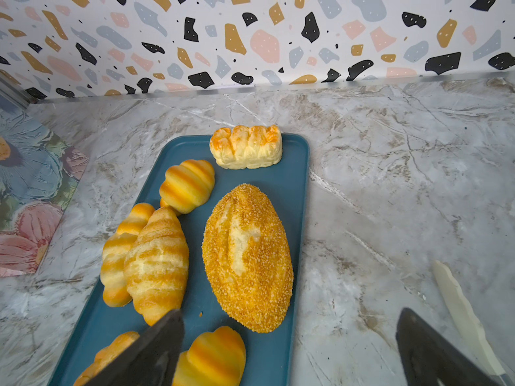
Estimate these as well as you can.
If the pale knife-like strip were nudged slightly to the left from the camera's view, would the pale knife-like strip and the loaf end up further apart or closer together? Closer together.
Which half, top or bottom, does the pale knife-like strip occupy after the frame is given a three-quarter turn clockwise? Top.
